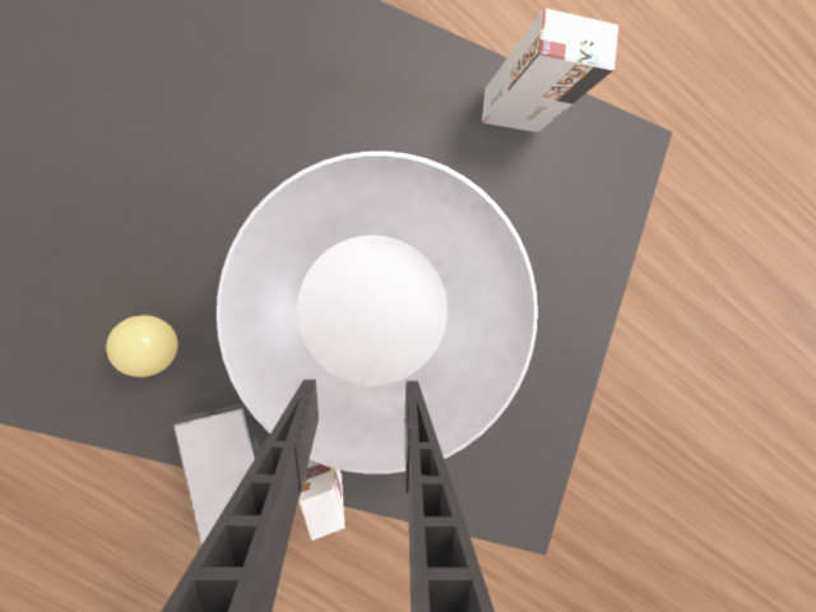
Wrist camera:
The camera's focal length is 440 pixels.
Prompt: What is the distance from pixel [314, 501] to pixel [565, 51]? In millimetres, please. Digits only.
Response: 208

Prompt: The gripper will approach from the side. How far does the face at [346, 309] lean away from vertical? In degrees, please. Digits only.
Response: 90

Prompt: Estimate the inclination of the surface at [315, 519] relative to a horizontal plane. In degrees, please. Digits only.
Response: 1

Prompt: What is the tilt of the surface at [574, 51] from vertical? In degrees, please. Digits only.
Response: 89

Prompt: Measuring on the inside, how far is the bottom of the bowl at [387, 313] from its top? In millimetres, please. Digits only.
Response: 53

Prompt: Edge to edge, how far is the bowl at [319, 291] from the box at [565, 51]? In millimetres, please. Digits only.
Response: 54

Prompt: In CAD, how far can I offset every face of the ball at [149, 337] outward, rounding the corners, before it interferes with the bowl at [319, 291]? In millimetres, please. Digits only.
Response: 36

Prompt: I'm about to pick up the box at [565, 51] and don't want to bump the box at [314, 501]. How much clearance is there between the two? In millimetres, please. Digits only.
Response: 194

